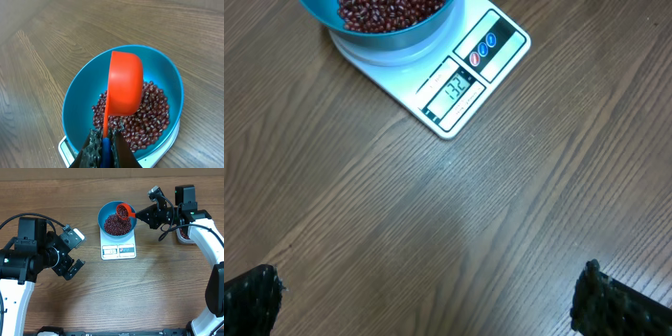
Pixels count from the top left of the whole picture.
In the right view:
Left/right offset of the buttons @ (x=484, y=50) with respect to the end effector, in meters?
0.057 m to the right
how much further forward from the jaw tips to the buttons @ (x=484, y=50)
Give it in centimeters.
Around 29.9 cm
